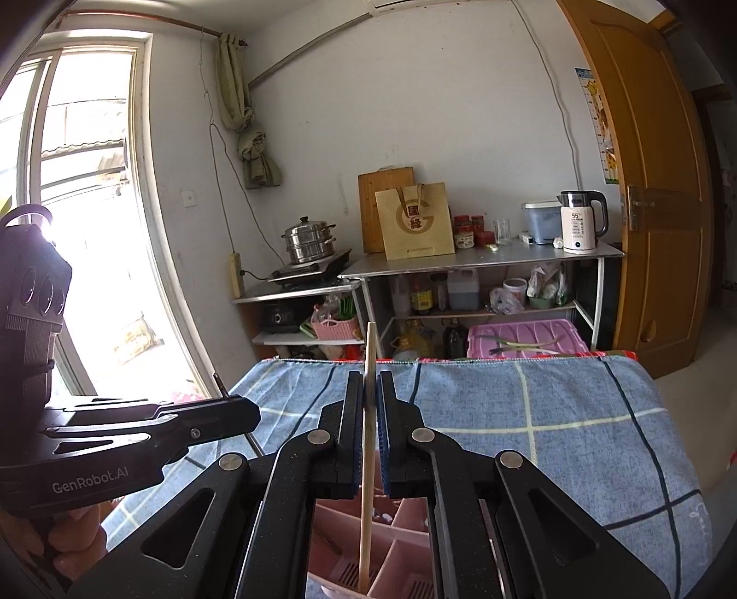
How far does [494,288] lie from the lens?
52.09 inches

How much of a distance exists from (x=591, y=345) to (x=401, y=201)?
106.1 centimetres

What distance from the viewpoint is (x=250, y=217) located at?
151.0 cm

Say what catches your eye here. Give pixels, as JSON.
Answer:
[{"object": "pale wooden chopstick", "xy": [368, 460]}]

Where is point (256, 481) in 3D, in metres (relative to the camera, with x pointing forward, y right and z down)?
(0.063, -0.030, 0.047)

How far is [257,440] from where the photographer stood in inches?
14.92

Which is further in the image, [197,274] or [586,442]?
[197,274]

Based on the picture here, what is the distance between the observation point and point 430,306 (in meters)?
1.450

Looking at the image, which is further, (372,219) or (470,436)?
(372,219)

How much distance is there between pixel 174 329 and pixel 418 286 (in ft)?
4.181

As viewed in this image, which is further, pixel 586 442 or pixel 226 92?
pixel 226 92

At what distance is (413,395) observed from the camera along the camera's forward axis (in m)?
0.409

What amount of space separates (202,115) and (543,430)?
6.034 ft

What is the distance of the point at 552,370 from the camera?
1.217 ft

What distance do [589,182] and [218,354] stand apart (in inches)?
84.23

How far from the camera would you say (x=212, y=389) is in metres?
1.325

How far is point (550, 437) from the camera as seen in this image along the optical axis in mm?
268

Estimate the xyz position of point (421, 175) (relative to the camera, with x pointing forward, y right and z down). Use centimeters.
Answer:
(133.5, 28.3, -69.5)
